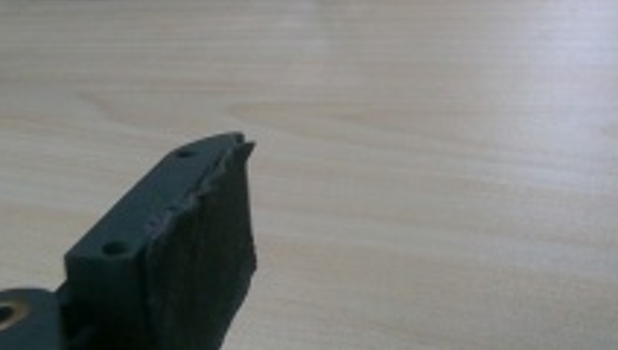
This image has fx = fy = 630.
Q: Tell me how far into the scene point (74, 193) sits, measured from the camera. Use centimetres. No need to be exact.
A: 25 cm
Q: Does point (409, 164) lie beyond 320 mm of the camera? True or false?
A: false
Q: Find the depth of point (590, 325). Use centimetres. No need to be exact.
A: 15 cm
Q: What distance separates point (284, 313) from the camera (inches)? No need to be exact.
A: 7 in
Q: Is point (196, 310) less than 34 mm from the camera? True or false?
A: false
